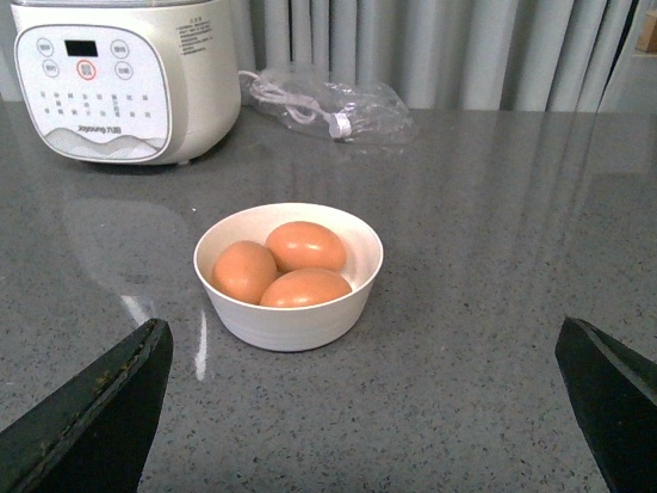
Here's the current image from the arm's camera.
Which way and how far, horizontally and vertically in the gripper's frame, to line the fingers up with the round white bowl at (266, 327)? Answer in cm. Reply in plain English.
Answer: In the gripper frame, pointing the fingers straight at the round white bowl at (266, 327) calls for a shift of 3.7cm to the left and 11.5cm down.
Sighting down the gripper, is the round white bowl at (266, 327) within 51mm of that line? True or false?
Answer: false
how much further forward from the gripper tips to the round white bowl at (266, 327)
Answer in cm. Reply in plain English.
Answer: For the fingertips to be even with the round white bowl at (266, 327), the arm must advance 12.8cm.
